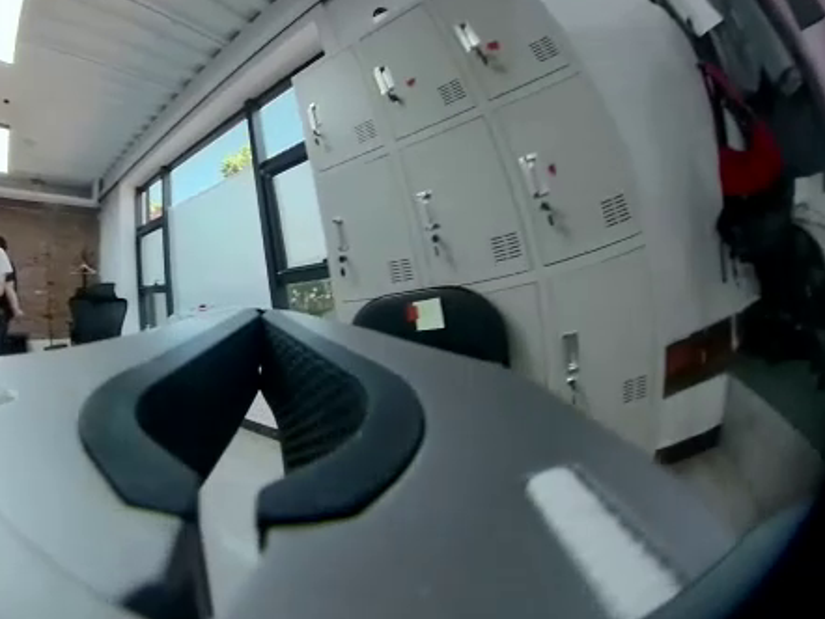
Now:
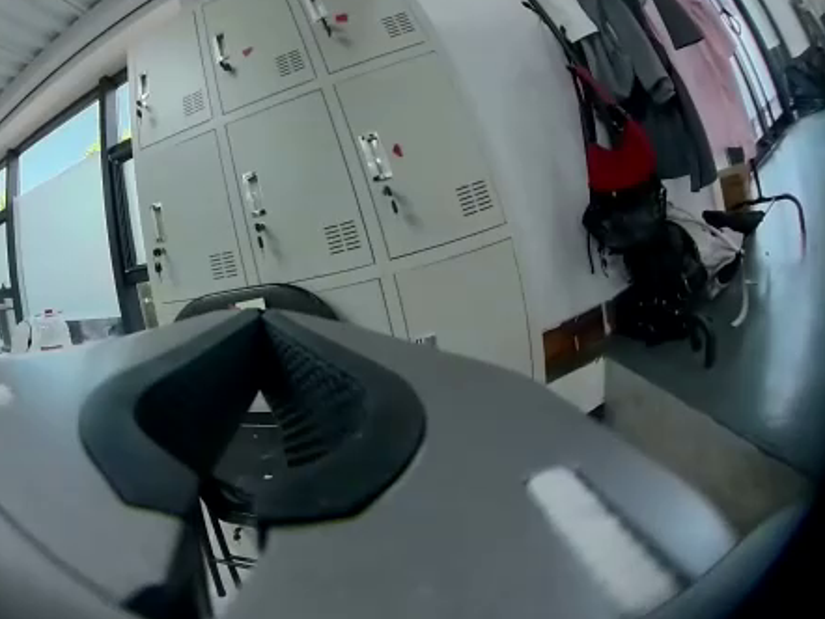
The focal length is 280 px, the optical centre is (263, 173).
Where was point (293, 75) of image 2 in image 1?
[456, 103]
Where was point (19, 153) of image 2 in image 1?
[171, 169]
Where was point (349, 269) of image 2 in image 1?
[511, 274]
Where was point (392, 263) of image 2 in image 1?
[546, 269]
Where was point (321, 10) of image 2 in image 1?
[472, 38]
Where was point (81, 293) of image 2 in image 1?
[235, 290]
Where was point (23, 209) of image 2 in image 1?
[177, 217]
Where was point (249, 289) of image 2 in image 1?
[422, 291]
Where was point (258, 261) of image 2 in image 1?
[432, 267]
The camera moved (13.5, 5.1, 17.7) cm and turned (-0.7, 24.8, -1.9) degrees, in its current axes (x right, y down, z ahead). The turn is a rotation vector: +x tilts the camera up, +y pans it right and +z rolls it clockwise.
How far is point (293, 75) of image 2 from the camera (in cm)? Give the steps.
Same point in image 1: (456, 103)
Lens distortion: too large to triangulate
Estimated depth ≈ 67.8 cm
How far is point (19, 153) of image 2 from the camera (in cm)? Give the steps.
Same point in image 1: (171, 169)
Lens distortion: too large to triangulate
Estimated depth ≈ 250.2 cm
